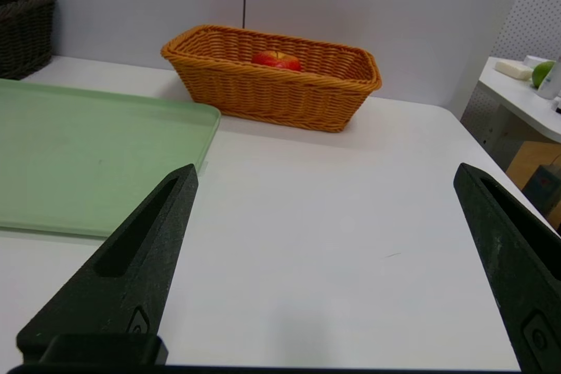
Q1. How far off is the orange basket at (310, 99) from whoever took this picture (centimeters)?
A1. 44.7 cm.

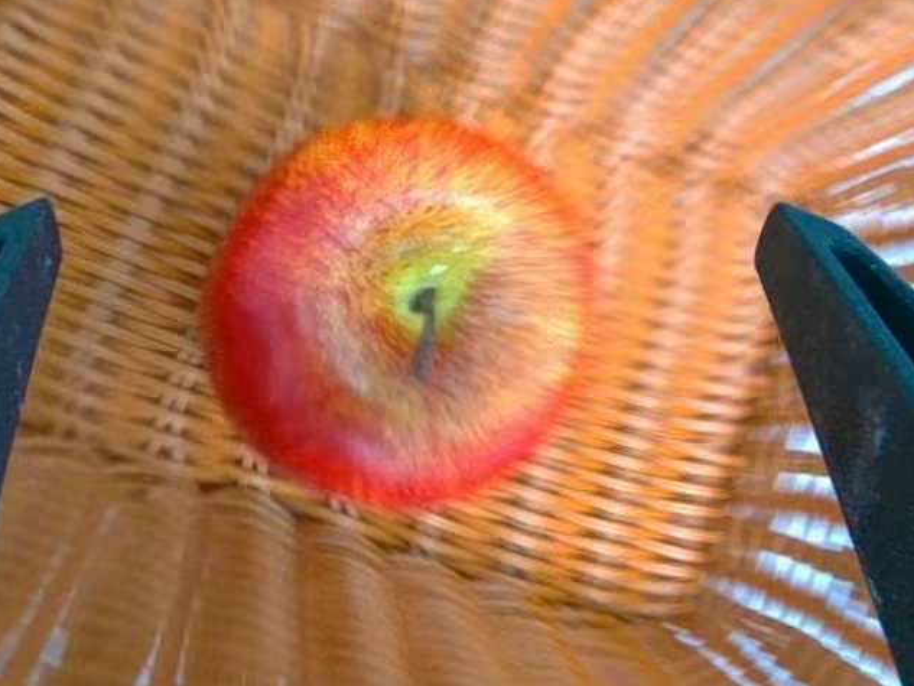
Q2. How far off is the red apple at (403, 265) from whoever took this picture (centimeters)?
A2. 17.9 cm.

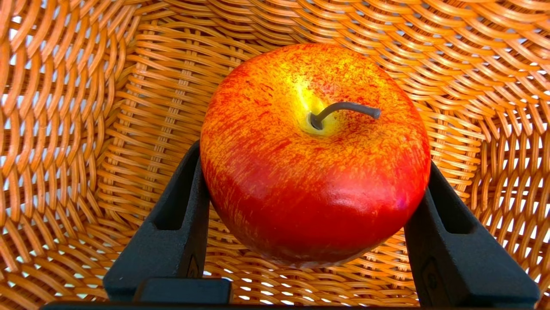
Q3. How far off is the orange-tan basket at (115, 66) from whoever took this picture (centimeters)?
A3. 15.4 cm.

